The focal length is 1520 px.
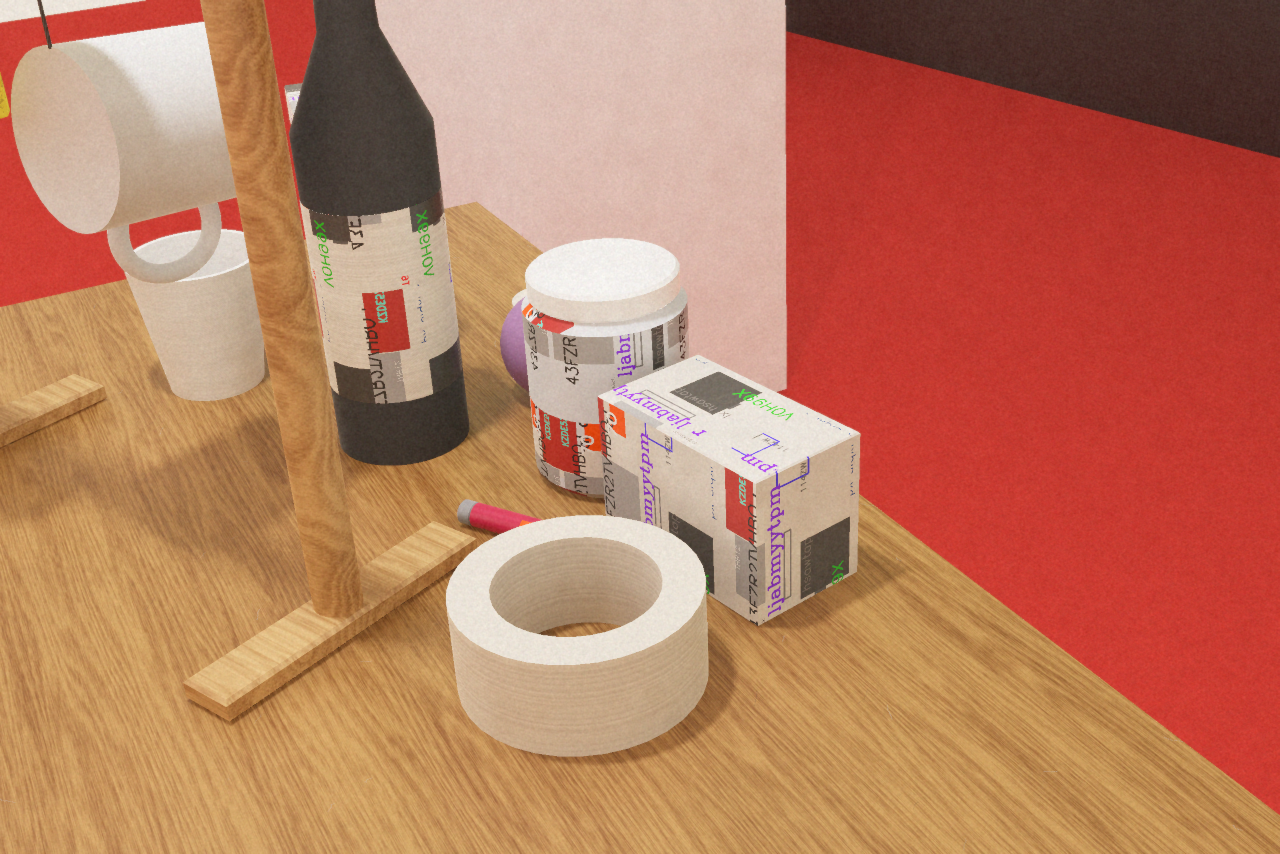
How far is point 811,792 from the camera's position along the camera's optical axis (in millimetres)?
614

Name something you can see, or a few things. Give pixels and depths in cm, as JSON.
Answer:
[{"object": "jar", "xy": [595, 343], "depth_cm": 76.9}, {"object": "mug", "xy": [126, 138], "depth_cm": 67.5}]

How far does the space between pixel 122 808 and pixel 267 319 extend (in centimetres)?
21.0

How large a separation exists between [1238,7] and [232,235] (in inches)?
106.71

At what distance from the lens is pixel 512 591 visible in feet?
2.278

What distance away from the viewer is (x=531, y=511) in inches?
31.98

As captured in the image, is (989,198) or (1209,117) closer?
(989,198)

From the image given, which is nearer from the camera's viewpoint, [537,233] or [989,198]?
[537,233]

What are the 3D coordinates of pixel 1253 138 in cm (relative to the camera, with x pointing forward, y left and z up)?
(318.1, -128.0, 60.2)

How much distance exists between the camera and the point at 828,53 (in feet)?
13.143

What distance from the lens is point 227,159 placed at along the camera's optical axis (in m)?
0.722

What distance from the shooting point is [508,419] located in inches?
35.60

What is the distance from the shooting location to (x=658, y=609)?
647mm

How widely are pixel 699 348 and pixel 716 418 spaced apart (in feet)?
4.973

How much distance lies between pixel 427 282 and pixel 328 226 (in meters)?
0.061

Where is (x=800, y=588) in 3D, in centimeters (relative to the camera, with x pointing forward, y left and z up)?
(72.3, -7.6, -7.7)

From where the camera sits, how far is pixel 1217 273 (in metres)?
2.657

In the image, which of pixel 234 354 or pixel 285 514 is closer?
pixel 285 514
